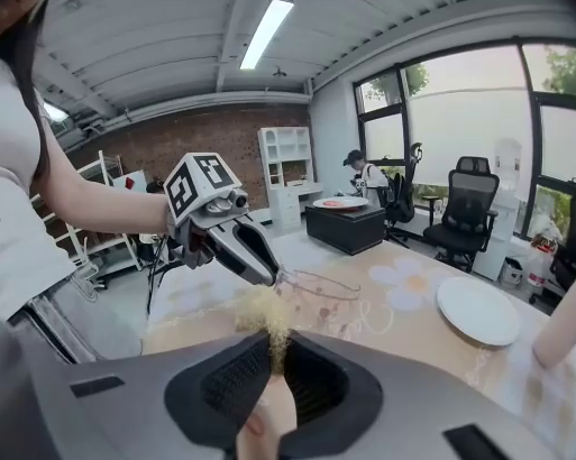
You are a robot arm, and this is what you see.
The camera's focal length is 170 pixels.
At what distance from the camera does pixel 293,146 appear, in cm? 322.1 centimeters
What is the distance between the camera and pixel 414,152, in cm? 158.7 centimeters
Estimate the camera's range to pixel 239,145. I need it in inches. 118.4 inches
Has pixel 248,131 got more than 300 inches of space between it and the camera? no
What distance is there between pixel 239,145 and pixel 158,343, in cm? 341.5 centimeters
